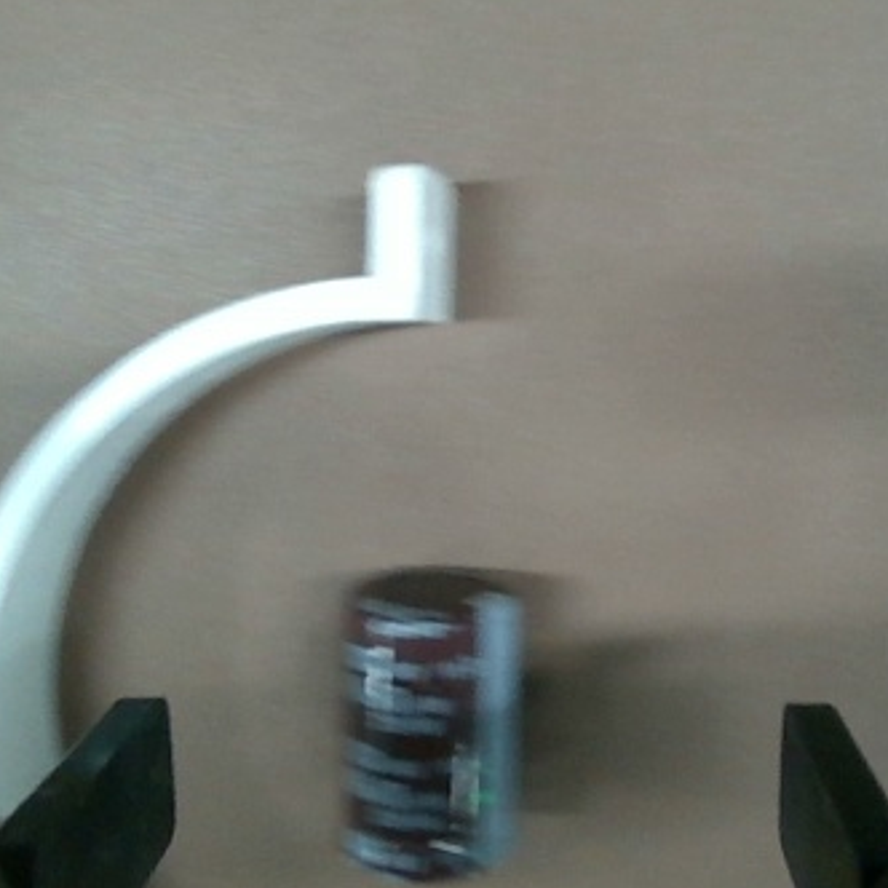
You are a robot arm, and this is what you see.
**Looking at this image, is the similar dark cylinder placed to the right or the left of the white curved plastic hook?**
right

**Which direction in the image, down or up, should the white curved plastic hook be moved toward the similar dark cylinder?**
down

